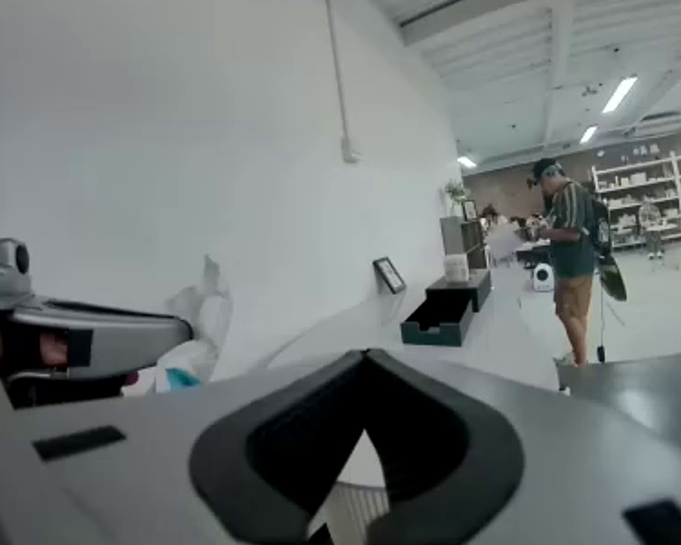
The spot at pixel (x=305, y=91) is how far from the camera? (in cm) 78.7 centimetres
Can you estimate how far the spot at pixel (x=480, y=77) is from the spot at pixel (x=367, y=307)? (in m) 3.027 metres
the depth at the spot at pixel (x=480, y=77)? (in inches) 91.3 inches
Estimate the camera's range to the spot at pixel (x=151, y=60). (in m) 0.414 metres
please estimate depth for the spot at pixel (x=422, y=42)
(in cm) 155.0 centimetres
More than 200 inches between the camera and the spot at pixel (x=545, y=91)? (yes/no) no
